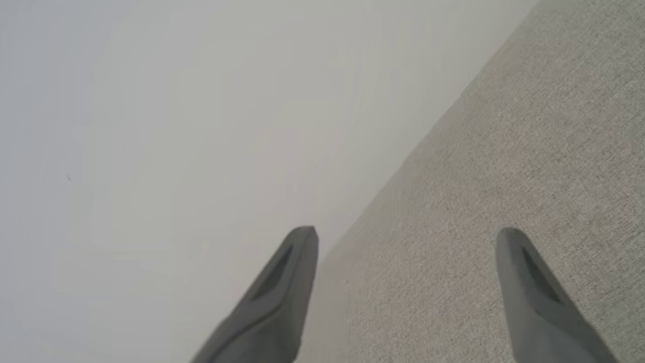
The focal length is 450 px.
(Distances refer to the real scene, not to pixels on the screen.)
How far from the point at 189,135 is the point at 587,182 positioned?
54.6 cm

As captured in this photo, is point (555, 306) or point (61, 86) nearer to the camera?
point (555, 306)

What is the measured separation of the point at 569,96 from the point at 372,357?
0.670 feet

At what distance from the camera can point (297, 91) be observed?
595mm

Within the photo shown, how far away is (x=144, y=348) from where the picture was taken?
92.2cm

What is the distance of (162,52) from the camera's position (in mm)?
579

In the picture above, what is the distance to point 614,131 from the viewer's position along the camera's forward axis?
0.192 meters

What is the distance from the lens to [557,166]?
0.708 ft

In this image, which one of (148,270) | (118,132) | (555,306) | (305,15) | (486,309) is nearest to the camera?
(555,306)

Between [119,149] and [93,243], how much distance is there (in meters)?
0.191

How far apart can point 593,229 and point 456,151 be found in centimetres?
15.5

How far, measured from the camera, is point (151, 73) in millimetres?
596

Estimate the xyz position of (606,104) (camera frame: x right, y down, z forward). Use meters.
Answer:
(0.142, -0.039, 0.204)

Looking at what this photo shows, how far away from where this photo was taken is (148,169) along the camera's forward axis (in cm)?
68.1

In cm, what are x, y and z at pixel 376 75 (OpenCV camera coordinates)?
(7.0, -13.6, 57.3)

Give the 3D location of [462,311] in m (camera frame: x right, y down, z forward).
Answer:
(0.074, 0.069, 0.234)

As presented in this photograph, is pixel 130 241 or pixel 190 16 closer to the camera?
pixel 190 16

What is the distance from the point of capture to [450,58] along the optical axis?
0.550 metres

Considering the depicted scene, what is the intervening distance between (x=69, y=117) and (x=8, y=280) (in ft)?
1.184

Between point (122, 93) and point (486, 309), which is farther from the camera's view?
point (122, 93)

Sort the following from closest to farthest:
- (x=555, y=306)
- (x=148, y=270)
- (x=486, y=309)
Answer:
1. (x=555, y=306)
2. (x=486, y=309)
3. (x=148, y=270)

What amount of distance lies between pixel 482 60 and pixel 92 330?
0.826m

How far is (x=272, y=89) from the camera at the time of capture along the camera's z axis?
0.596 metres
